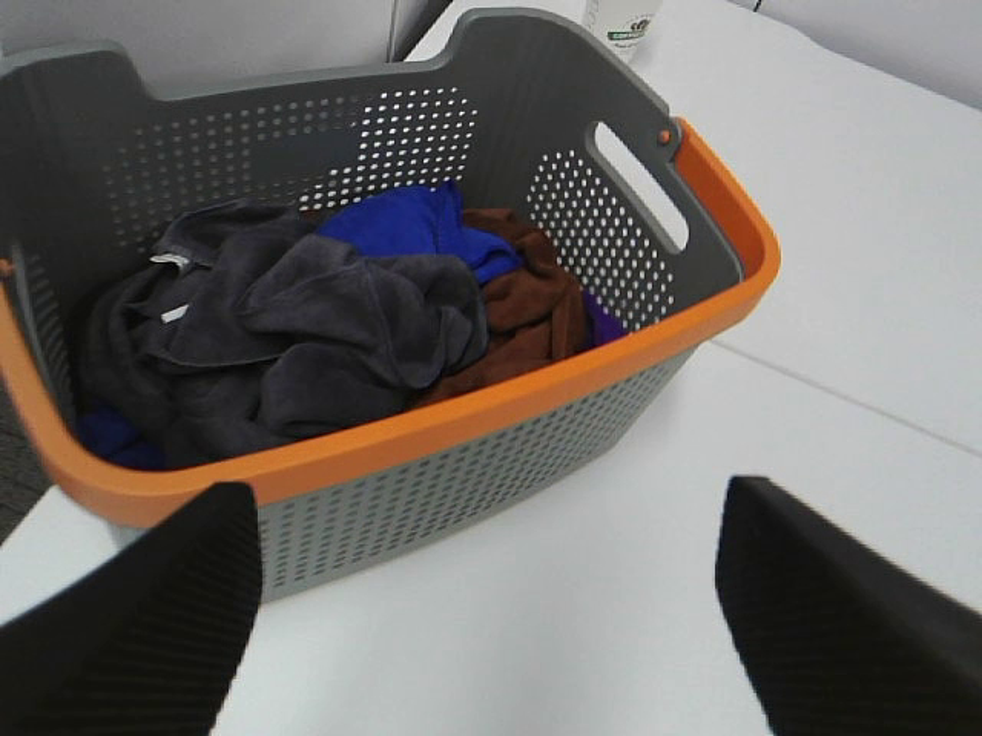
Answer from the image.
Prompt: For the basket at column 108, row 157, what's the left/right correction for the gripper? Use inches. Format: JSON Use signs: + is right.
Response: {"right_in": -8.4}

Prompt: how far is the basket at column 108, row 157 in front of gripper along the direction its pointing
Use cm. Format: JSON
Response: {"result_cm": 34.7}

